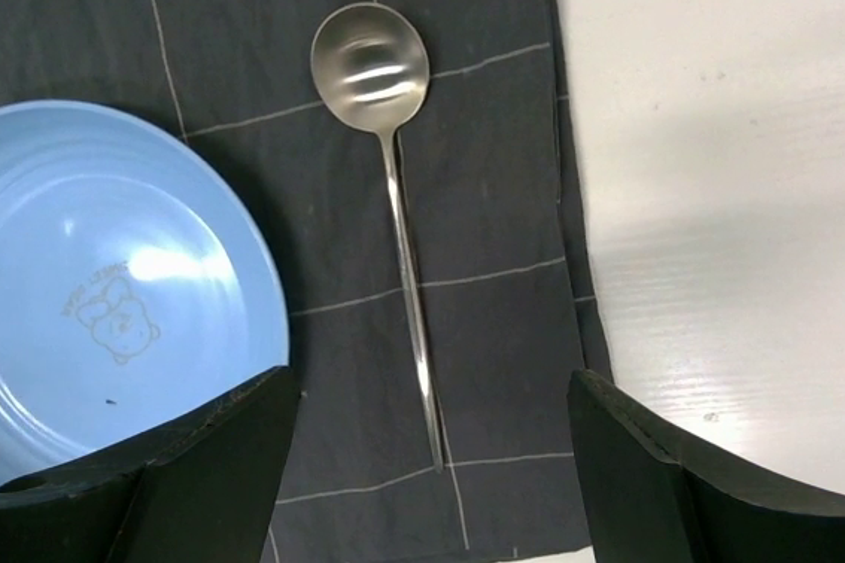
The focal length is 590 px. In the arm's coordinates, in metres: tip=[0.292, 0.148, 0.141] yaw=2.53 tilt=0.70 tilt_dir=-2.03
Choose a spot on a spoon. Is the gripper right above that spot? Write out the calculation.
Spoon: pixel (368, 52)
Spot straight below the gripper: (475, 303)
Gap right in the image ≈ -0.044 m
Gap up in the image ≈ 0.107 m
Image right, in the arm's axes = (cos(yaw), sin(yaw)) = (cos(2.53), sin(2.53)) = (-0.819, 0.574)
Image up, in the arm's axes = (-sin(yaw), cos(yaw)) = (-0.574, -0.819)
Move = gap right * image right + gap up * image up = -0.044 * (-0.819, 0.574) + 0.107 * (-0.574, -0.819) = (-0.025, -0.113) m
Goal = tip + move = (0.292, 0.148) + (-0.025, -0.113) = (0.267, 0.035) m
Distance to move = sqrt((-0.025)^2 + (-0.113)^2) = 0.116 m
Lined up (within 0.02 m)? 0.116 >= 0.02, so no
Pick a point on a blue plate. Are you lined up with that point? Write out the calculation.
Blue plate: pixel (122, 297)
Spot straight below the gripper: (475, 303)
Gap right in the image ≈ -0.173 m
Gap up in the image ≈ 0.000 m
Image right, in the arm's axes = (cos(yaw), sin(yaw)) = (cos(2.53), sin(2.53)) = (-0.819, 0.574)
Image up, in the arm's axes = (-sin(yaw), cos(yaw)) = (-0.574, -0.819)
Move = gap right * image right + gap up * image up = -0.173 * (-0.819, 0.574) + 0.000 * (-0.574, -0.819) = (0.142, -0.099) m
Goal = tip + move = (0.292, 0.148) + (0.142, -0.099) = (0.434, 0.049) m
Distance to move = sqrt(0.142^2 + (-0.099)^2) = 0.173 m
Lined up (within 0.02 m)? 0.173 >= 0.02, so no
